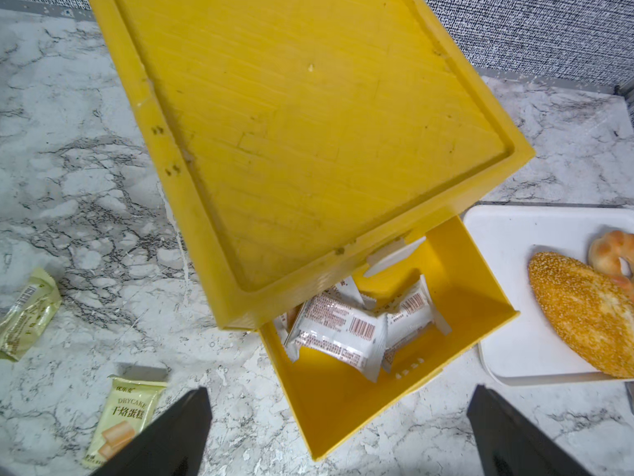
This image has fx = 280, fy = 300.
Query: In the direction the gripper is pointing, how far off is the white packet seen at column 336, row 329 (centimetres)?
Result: Approx. 10.9 cm.
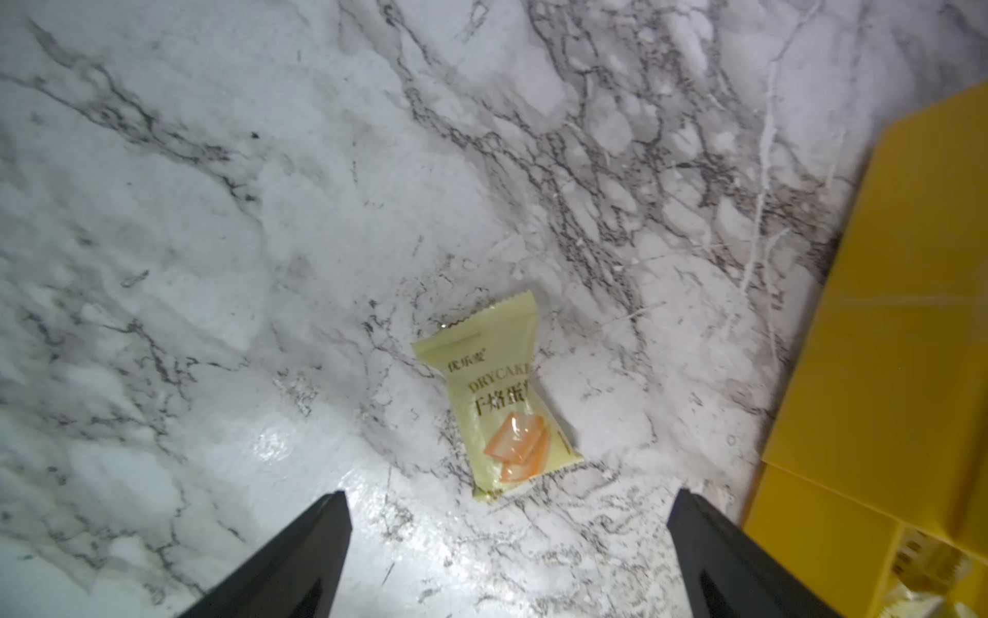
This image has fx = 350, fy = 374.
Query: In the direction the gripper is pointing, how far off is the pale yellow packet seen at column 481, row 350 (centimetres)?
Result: Approx. 6.4 cm.
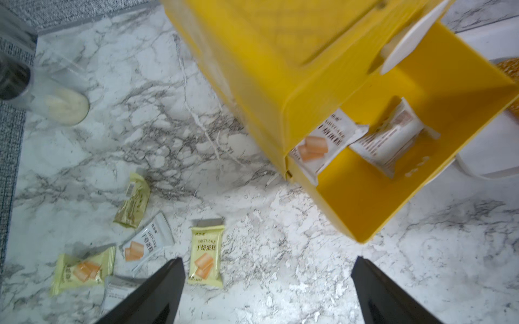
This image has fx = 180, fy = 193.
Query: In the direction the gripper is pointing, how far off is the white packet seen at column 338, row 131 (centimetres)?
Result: Approx. 10.6 cm.
